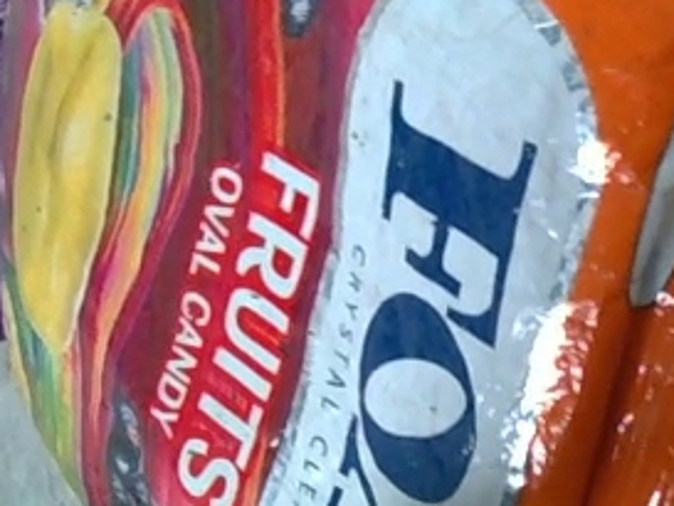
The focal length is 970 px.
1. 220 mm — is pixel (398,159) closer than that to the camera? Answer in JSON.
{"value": true}
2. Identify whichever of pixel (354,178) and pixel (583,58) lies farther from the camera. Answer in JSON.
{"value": "pixel (354,178)"}
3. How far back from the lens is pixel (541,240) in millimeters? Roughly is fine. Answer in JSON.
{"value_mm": 78}
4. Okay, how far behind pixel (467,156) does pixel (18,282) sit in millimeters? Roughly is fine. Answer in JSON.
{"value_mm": 80}
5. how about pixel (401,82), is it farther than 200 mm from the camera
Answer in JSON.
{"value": false}
